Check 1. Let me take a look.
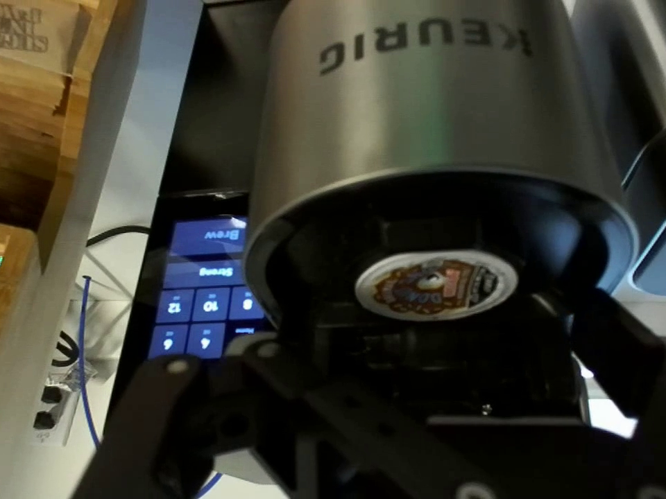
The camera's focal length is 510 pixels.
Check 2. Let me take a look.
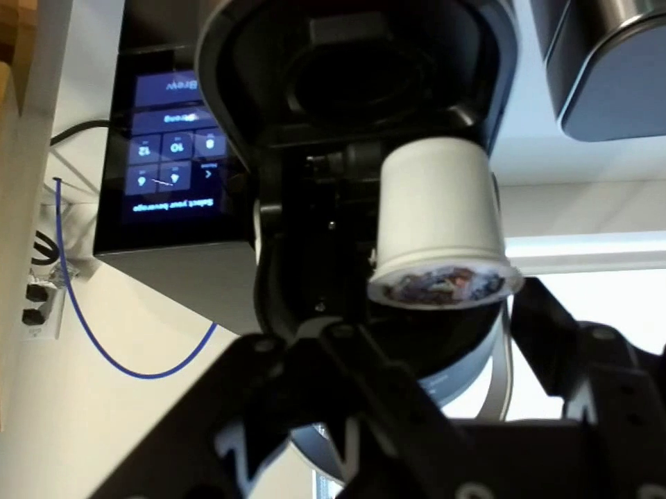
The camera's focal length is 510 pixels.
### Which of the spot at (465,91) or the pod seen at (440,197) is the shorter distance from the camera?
The pod seen at (440,197) is nearer the lens.

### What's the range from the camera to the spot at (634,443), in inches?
About 3.1 inches.

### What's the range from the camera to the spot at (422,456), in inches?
Estimated at 3.0 inches.

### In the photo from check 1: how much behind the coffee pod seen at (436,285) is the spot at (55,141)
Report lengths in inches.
By about 4.5 inches.

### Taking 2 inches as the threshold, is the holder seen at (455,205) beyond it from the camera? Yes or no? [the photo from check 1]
yes

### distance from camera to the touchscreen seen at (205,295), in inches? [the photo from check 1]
Estimated at 9.6 inches.

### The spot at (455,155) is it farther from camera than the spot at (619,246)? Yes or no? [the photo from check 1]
no

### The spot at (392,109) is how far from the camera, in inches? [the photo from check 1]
Around 4.8 inches.

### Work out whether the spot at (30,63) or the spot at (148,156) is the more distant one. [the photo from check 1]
I'd go with the spot at (148,156).

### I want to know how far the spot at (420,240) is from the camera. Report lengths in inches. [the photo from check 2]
The camera is 6.1 inches from the spot at (420,240).

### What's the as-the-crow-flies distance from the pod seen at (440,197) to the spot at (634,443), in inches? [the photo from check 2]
Best guess: 3.8 inches.

